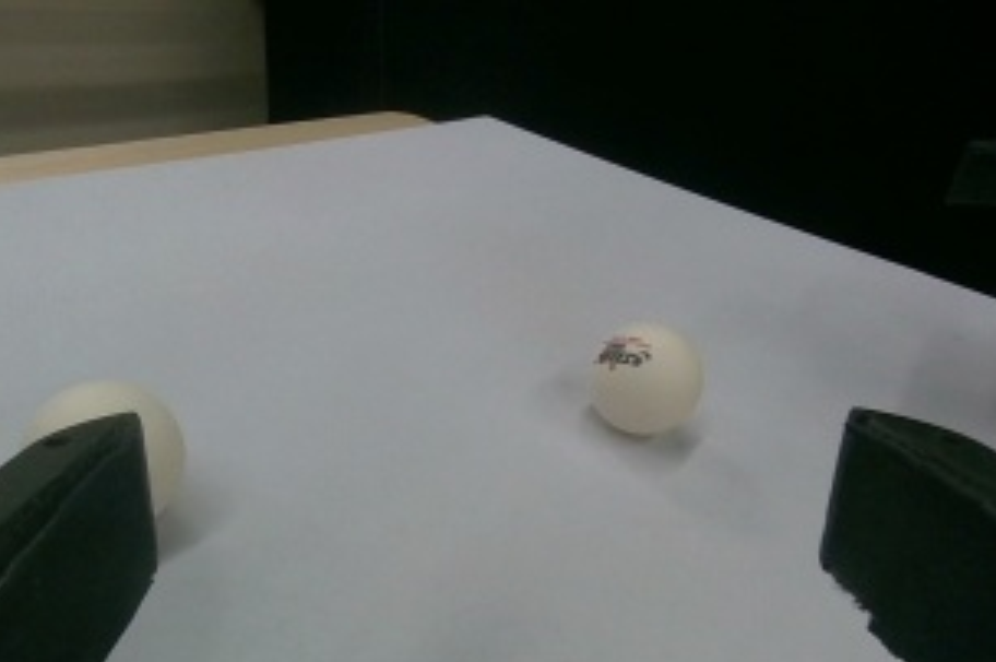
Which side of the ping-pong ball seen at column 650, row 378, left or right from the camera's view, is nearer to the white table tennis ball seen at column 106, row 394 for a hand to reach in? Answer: Left
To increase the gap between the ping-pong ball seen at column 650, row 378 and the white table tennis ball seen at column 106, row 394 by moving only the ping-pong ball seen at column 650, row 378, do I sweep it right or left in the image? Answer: Right
